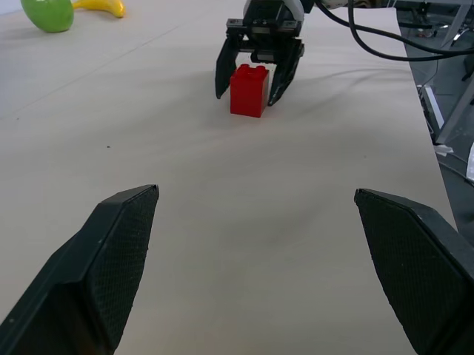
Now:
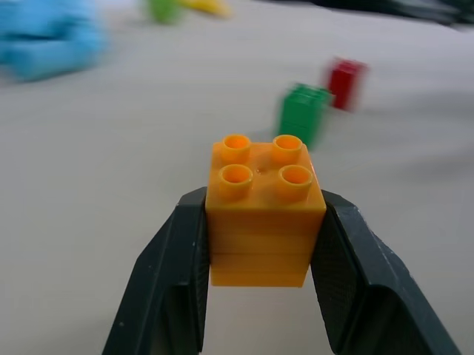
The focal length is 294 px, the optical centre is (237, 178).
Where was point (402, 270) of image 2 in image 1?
on the gripper
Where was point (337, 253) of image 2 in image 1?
on the gripper
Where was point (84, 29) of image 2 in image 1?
out of view
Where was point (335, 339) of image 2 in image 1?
on the gripper
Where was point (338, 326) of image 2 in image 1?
on the gripper
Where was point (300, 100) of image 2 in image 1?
moved
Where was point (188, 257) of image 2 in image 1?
on the gripper
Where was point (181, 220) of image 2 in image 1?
on the gripper
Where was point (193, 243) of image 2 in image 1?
on the gripper
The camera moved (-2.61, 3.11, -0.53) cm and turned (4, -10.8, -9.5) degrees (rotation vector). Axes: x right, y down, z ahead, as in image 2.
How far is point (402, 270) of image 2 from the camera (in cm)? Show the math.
In image 1: it moves with the camera, so can't triangulate
Depth by eye ≈ 6.2 cm
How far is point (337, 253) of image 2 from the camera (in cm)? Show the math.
In image 1: it moves with the camera, so can't triangulate
Depth by eye ≈ 6.9 cm
